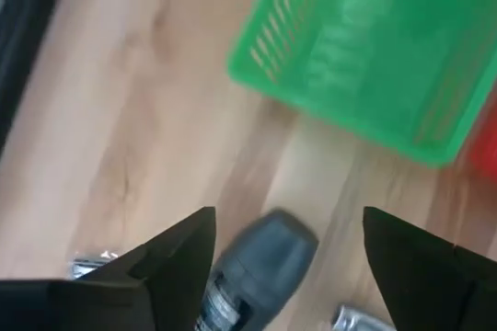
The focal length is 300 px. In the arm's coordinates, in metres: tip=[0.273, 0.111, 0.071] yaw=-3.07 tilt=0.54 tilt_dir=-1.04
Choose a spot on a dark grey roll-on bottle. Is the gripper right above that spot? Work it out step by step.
Dark grey roll-on bottle: at (251, 277)
Going straight down, the gripper lands at: (317, 214)
Gap right in the image ≈ -0.029 m
Gap up in the image ≈ -0.031 m
Image right, in the arm's axes = (cos(yaw), sin(yaw)) = (cos(-3.07), sin(-3.07)) = (-0.997, -0.072)
Image up, in the arm's axes = (-sin(yaw), cos(yaw)) = (0.072, -0.997)
Move = gap right * image right + gap up * image up = -0.029 * (-0.997, -0.072) + (-0.031) * (0.072, -0.997) = (0.027, 0.033) m
New position = tip + move = (0.273, 0.111) + (0.027, 0.033) = (0.300, 0.144) m
Distance to move = sqrt(0.027^2 + 0.033^2) = 0.043 m
Lined up (within 0.02 m)? 0.043 >= 0.02, so no
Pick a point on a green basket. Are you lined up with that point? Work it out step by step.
Green basket: at (385, 74)
Going straight down, the gripper lands at: (317, 214)
Gap right in the image ≈ 0.044 m
Gap up in the image ≈ 0.088 m
Image right, in the arm's axes = (cos(yaw), sin(yaw)) = (cos(-3.07), sin(-3.07)) = (-0.997, -0.072)
Image up, in the arm's axes = (-sin(yaw), cos(yaw)) = (0.072, -0.997)
Move = gap right * image right + gap up * image up = 0.044 * (-0.997, -0.072) + 0.088 * (0.072, -0.997) = (-0.038, -0.091) m
New position = tip + move = (0.273, 0.111) + (-0.038, -0.091) = (0.235, 0.020) m
Distance to move = sqrt((-0.038)^2 + (-0.091)^2) = 0.099 m
Lined up (within 0.02 m)? 0.099 >= 0.02, so no
